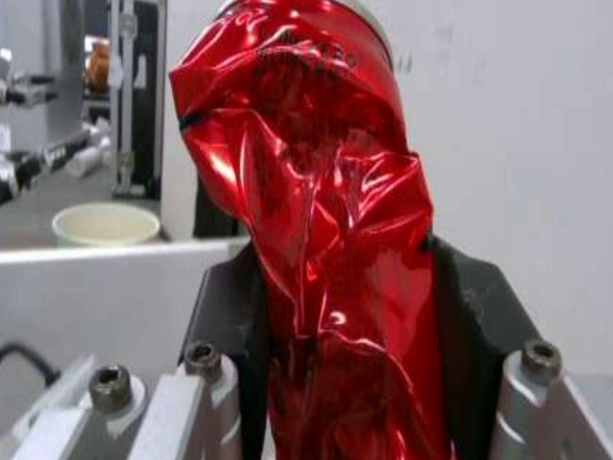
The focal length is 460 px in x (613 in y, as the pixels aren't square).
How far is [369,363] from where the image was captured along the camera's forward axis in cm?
10.2

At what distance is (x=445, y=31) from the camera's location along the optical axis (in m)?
0.612

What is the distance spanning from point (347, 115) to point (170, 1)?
1.817 m

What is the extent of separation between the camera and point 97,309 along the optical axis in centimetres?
61.1

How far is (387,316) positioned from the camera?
10.5cm

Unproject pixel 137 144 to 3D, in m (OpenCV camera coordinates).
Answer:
(-0.836, -0.317, 2.286)

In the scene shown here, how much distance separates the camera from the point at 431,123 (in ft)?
2.084

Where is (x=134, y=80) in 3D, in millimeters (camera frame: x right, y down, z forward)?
(-820, -532, 2217)

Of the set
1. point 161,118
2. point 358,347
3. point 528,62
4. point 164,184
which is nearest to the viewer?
point 358,347

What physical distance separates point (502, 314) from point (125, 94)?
2.345m

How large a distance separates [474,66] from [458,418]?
0.535m

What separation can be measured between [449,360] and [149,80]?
92.78 inches

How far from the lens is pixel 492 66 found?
549mm

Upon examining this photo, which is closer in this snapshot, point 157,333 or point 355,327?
point 355,327

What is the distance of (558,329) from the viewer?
48.2cm

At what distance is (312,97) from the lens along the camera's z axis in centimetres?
10.7

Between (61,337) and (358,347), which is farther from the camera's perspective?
(61,337)

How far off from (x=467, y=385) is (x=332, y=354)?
0.029m

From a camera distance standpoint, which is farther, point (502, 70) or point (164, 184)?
point (164, 184)

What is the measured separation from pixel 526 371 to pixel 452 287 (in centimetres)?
2.4

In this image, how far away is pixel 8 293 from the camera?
0.550 metres

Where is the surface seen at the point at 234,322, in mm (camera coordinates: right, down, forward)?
(-15, 14, 95)

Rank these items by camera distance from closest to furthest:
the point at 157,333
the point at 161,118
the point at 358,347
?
the point at 358,347 < the point at 157,333 < the point at 161,118
